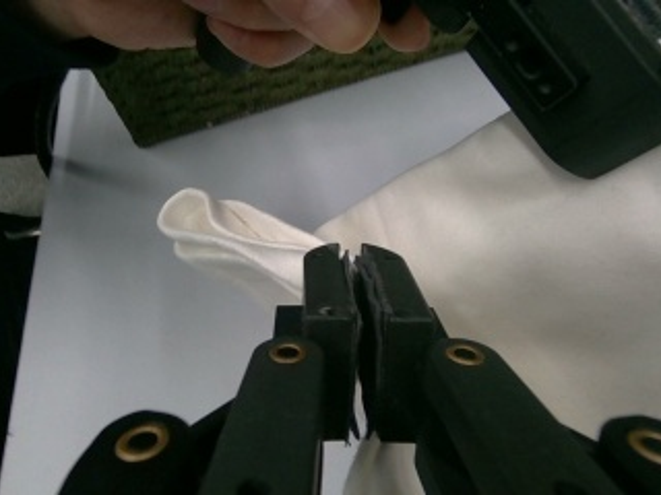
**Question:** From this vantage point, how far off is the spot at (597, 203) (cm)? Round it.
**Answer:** about 8 centimeters

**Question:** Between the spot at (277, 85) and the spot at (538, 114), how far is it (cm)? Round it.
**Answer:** about 27 centimeters

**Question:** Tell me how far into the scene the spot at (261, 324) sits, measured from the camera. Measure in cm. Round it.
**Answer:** about 23 centimeters

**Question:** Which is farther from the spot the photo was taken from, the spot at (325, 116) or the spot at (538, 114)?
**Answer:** the spot at (325, 116)

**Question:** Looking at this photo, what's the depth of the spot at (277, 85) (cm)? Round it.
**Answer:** about 32 centimeters

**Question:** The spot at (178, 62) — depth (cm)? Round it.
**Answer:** about 29 centimeters

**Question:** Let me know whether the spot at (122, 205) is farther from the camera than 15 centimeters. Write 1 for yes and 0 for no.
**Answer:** 1

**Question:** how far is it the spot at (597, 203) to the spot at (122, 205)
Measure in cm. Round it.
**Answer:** about 29 centimeters

